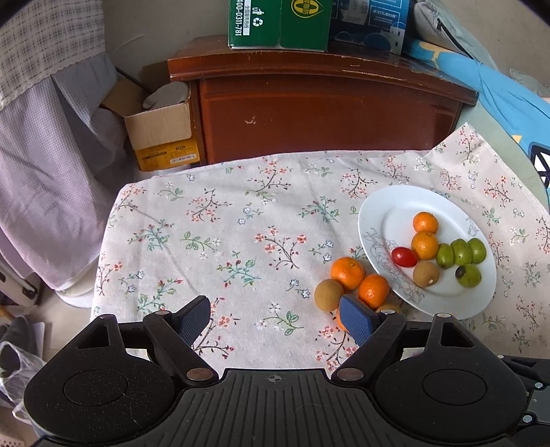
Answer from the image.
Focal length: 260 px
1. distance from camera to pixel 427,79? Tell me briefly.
273 mm.
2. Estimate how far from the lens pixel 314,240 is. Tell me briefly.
Looks like 276 mm.
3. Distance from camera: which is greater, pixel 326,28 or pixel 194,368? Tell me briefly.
It's pixel 326,28.
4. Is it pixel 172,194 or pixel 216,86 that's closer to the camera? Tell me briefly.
Pixel 216,86 is nearer the lens.
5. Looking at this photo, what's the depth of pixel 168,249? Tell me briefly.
Approximately 263 mm.
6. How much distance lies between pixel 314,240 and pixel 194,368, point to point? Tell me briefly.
Just about 226 mm.
